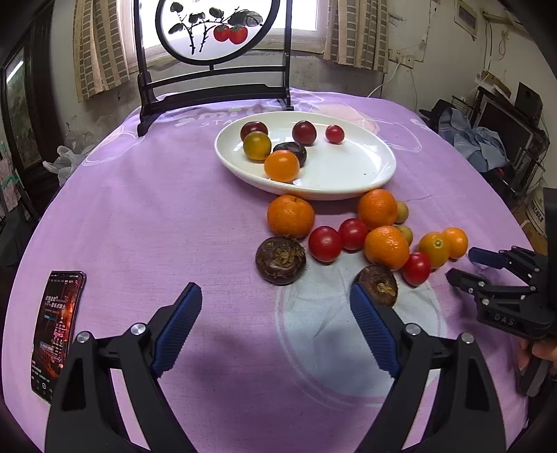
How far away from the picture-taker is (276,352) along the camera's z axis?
135 millimetres

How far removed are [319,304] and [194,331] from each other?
0.101 m

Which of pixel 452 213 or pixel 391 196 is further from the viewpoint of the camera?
pixel 452 213

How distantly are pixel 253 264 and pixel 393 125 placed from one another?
0.467m

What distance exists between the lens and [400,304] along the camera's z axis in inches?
6.22

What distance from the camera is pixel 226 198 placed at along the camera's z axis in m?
0.239

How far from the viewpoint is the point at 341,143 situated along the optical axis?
1.078 feet

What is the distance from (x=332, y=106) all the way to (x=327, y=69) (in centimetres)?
69.1

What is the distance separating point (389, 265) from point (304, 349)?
96mm

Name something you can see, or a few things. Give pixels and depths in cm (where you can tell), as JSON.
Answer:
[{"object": "white plate", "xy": [352, 174], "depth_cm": 26.7}, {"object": "phone", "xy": [57, 330]}, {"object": "round painted screen", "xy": [216, 52], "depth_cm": 33.4}, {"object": "orange tomato", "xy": [282, 165], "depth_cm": 22.1}]

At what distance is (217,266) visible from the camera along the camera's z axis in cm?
18.2

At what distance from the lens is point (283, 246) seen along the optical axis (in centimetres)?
17.4

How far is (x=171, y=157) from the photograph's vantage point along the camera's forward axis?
29.7cm

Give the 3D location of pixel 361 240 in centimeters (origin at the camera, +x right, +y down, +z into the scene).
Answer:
(7.8, 1.0, 18.3)

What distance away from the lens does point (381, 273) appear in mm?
155

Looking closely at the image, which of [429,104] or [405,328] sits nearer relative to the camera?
[405,328]

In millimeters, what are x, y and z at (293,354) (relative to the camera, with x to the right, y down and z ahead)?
(13, 89, 134)

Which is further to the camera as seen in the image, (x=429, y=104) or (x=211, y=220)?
(x=429, y=104)
